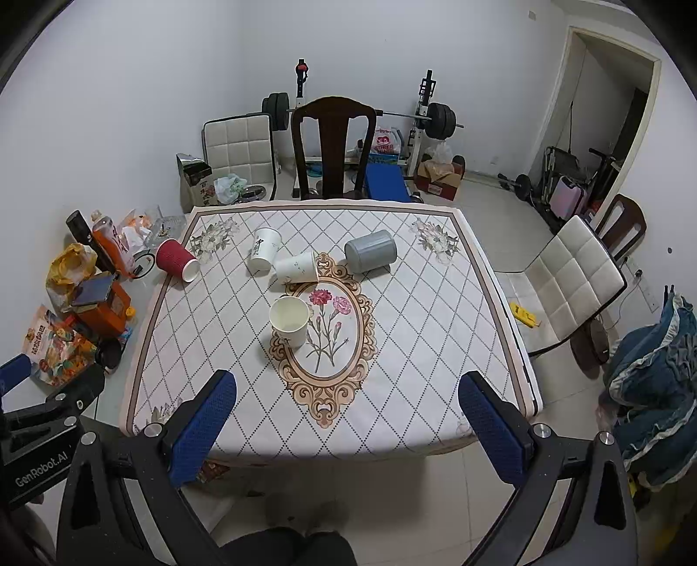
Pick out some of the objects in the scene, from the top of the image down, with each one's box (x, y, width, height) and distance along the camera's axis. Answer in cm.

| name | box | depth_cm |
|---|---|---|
| barbell | [261, 92, 203, 48] | 170.1 |
| dark wooden chair | [291, 96, 85, 103] | 110.5 |
| white cushioned chair | [202, 113, 75, 87] | 126.9 |
| cardboard box | [177, 154, 43, 59] | 105.6 |
| cardboard box | [414, 161, 50, 40] | 212.2 |
| barbell | [497, 173, 35, 28] | 240.0 |
| white paper cup | [248, 227, 33, 45] | 61.3 |
| gray cylindrical container | [345, 230, 52, 43] | 59.8 |
| red paper cup | [156, 239, 45, 44] | 55.8 |
| white paper cup | [274, 250, 44, 35] | 57.2 |
| white paper cup | [269, 296, 41, 52] | 47.9 |

